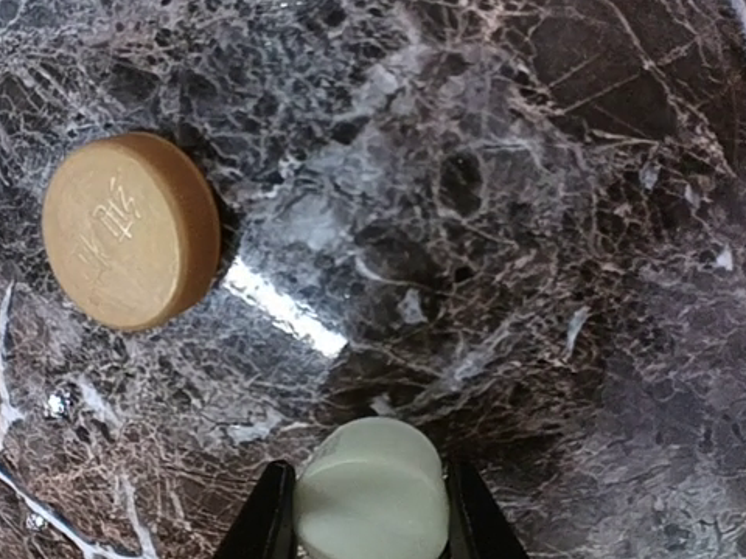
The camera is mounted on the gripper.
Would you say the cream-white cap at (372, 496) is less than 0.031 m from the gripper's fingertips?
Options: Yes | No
Yes
